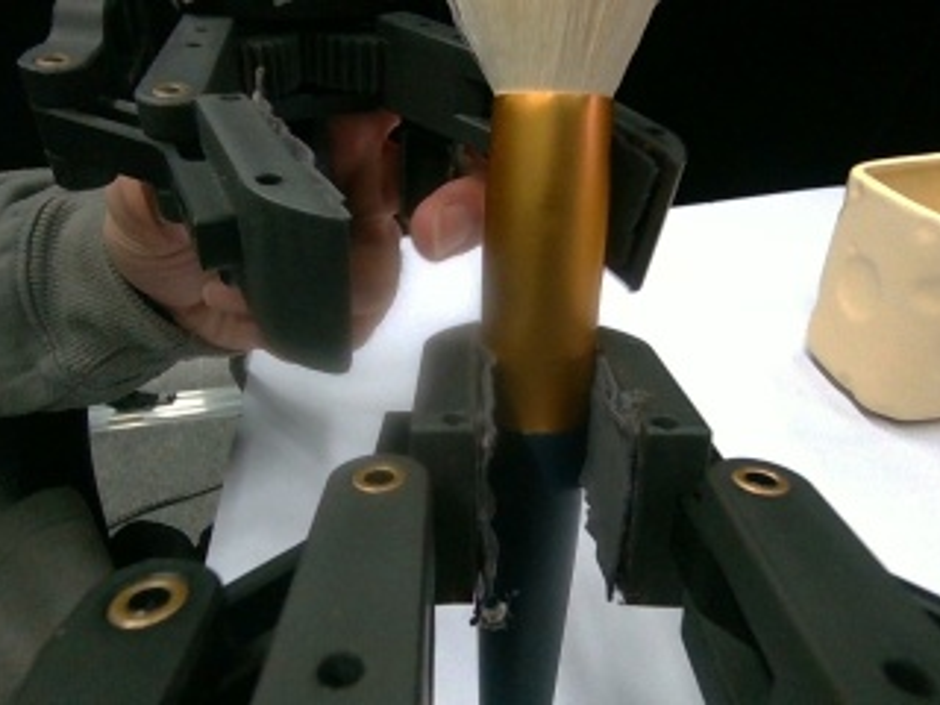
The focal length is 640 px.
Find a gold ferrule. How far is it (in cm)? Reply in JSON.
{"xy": [544, 233], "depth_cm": 7.8}
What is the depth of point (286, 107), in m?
0.16
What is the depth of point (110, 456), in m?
1.40
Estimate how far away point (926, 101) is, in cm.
111.7
